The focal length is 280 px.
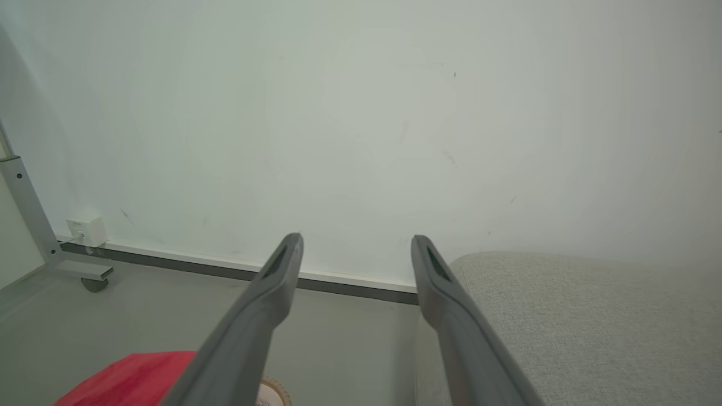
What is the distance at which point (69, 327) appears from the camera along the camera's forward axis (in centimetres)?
65.5

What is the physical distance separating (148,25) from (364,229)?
664 mm

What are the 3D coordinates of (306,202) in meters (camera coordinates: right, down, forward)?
(-0.136, -0.059, 0.706)

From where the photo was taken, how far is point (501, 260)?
414 mm

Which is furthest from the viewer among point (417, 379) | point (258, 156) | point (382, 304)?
point (382, 304)

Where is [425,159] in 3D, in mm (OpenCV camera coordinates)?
(148, -148, 614)

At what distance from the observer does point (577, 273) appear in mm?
367

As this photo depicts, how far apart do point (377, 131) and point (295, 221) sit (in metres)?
0.32

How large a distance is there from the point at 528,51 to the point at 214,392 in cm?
66.3

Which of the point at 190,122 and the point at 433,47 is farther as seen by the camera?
the point at 190,122

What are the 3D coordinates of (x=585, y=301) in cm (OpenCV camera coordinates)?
(26.6, 9.0, 31.3)

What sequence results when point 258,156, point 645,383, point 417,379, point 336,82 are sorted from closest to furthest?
point 645,383 < point 417,379 < point 336,82 < point 258,156

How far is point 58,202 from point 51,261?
0.726ft

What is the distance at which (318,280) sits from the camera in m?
0.81

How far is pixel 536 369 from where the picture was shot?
0.25 meters

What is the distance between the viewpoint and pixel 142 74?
0.61 m

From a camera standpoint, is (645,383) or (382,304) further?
(382,304)

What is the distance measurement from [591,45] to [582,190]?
287mm

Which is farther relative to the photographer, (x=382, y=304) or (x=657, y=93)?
(x=382, y=304)

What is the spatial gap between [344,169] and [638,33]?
0.61 metres

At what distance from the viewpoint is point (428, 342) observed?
411 millimetres

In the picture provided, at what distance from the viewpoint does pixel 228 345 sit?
0.07 metres

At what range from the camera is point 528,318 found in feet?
1.00
